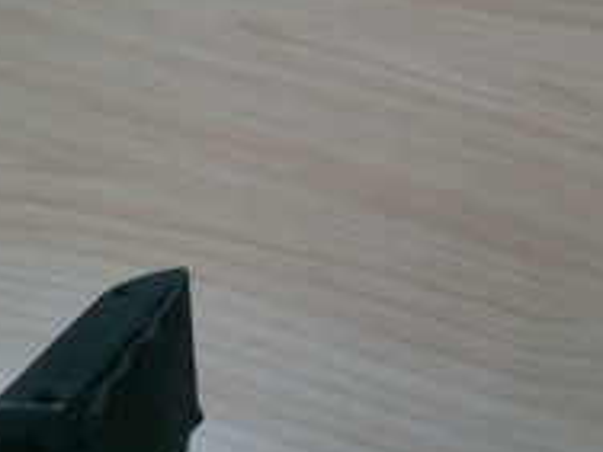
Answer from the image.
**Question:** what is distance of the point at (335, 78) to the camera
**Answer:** About 0.253 m

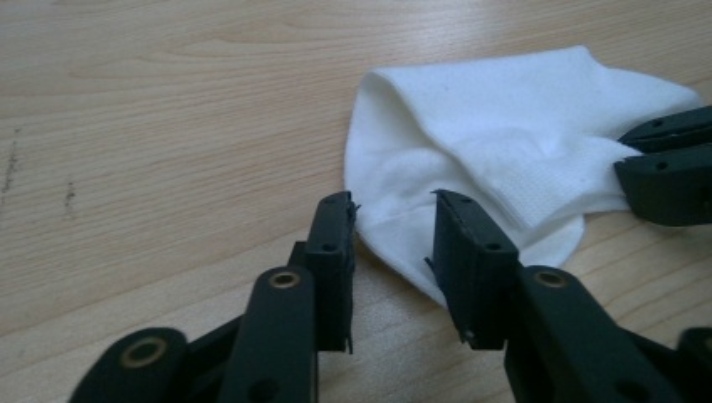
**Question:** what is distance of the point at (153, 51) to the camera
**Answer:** About 0.159 m

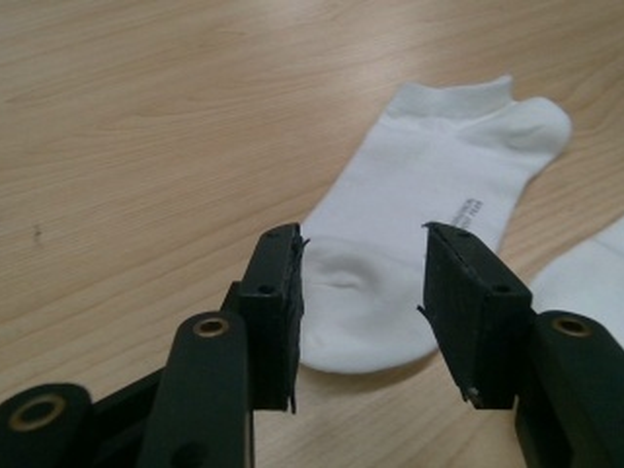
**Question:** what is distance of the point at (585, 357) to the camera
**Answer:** About 0.060 m

